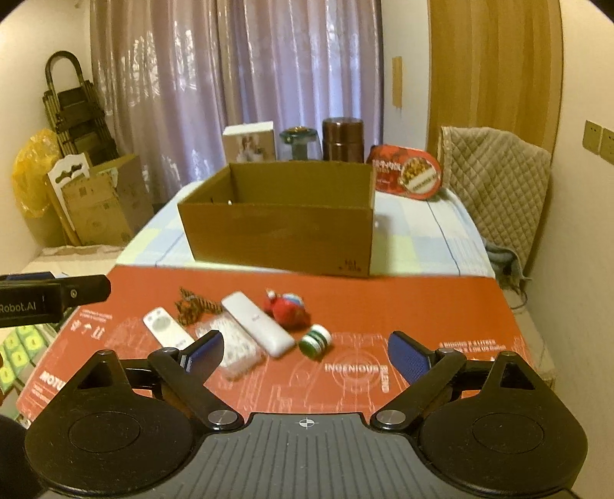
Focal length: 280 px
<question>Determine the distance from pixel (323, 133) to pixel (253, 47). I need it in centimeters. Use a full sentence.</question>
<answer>Between pixel (323, 133) and pixel (253, 47), the distance is 102.7 centimeters.</answer>
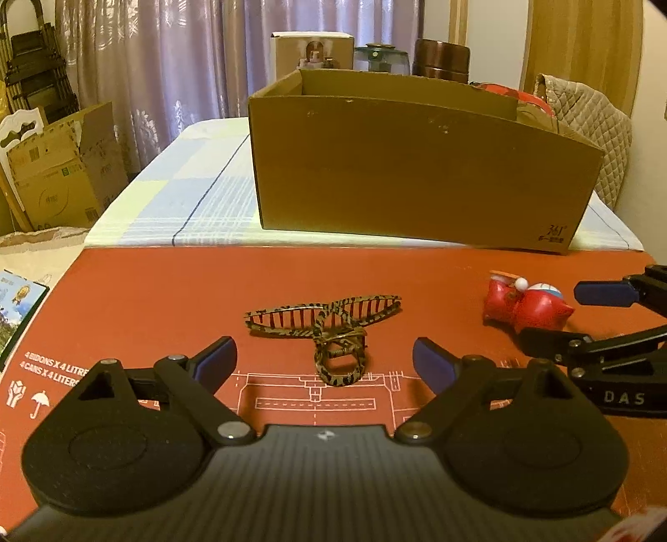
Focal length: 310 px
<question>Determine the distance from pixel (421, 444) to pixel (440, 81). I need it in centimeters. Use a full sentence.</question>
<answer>Between pixel (421, 444) and pixel (440, 81), the distance is 43.5 centimeters.</answer>
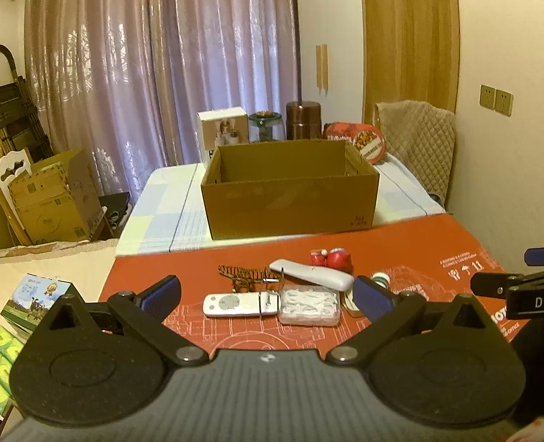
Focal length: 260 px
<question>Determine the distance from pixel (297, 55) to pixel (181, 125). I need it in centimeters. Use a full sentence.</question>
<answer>Between pixel (297, 55) and pixel (181, 125), the distance is 83.5 centimeters.</answer>
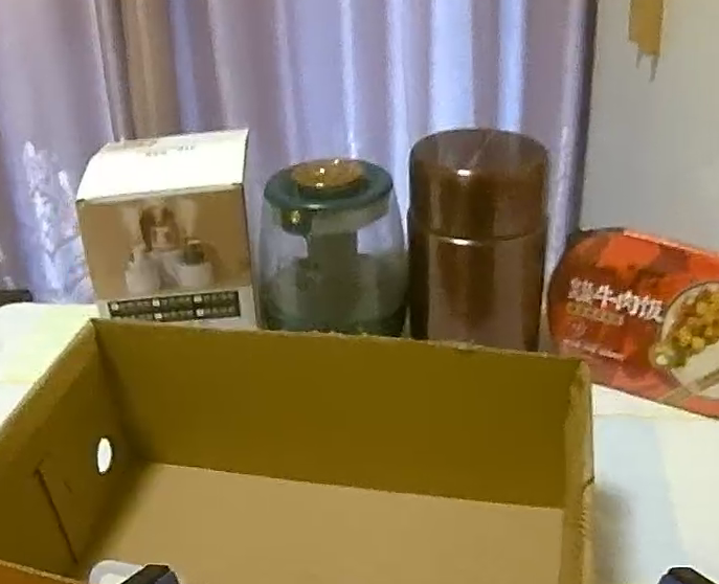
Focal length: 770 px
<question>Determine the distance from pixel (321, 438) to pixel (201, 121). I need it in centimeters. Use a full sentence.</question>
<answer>Between pixel (321, 438) and pixel (201, 121), the distance is 111.8 centimeters.</answer>
